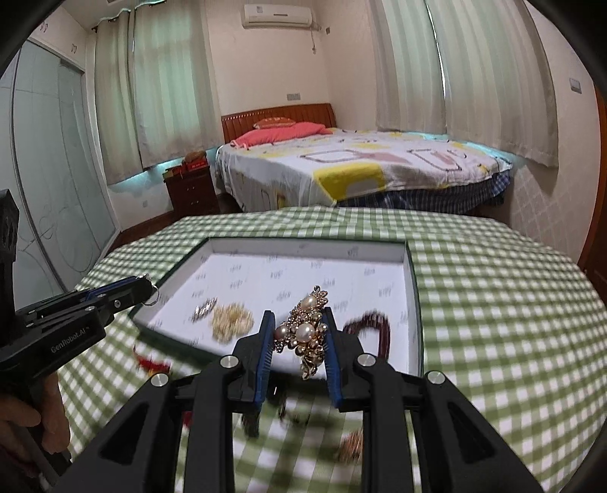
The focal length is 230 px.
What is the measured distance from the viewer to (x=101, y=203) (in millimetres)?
1751

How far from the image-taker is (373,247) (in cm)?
31.6

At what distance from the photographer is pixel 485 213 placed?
4.058 feet

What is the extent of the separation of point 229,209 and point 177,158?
83.3cm

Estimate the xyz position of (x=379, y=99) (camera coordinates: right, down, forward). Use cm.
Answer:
(78.1, -149.1, 168.1)

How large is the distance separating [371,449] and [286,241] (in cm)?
32.5

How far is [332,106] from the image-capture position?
2.468 m

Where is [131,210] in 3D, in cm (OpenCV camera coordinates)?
(-185.0, -56.3, 209.6)

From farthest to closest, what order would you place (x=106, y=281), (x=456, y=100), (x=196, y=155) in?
1. (x=196, y=155)
2. (x=456, y=100)
3. (x=106, y=281)

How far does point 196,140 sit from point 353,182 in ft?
7.041

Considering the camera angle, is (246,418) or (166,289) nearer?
(246,418)

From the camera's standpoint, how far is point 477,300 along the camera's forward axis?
0.226 metres

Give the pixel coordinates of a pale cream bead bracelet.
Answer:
(232, 321)

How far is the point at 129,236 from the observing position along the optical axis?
80.37 inches

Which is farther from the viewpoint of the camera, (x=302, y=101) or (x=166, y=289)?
(x=302, y=101)

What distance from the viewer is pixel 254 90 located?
209.0 centimetres

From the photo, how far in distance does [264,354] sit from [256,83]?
9.457 ft

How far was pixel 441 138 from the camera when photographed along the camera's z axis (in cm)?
135.2
